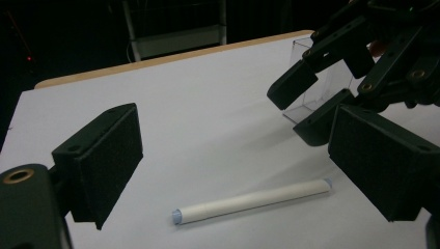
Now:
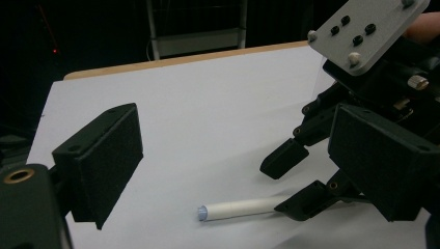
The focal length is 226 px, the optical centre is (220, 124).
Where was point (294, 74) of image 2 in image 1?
[271, 68]
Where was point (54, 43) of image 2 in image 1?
[28, 50]
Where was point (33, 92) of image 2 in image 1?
[8, 103]
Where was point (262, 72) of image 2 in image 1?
[239, 68]
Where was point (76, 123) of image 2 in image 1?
[46, 134]
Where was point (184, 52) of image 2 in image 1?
[165, 52]
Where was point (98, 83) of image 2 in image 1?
[70, 90]
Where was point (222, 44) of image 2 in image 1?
[203, 41]
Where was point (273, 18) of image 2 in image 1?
[252, 13]
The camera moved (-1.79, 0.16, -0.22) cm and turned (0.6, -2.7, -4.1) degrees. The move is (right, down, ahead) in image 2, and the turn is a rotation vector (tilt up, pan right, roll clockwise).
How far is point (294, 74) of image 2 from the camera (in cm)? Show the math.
Same point in image 1: (271, 68)
Lens distortion: small
Corrected for the turn = (271, 68) rotated by (-0.6, 2.7, 4.1) degrees = (286, 74)
Disparity in x = 286 - 294 = -8 px, too small to triangulate
Estimated depth: about 46.8 cm
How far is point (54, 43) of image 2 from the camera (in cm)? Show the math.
Same point in image 1: (28, 50)
Lens distortion: small
Corrected for the turn = (28, 50) rotated by (-0.6, 2.7, 4.1) degrees = (52, 43)
Disparity in x = 52 - 54 = -2 px, too small to triangulate
Estimated depth: about 173.3 cm
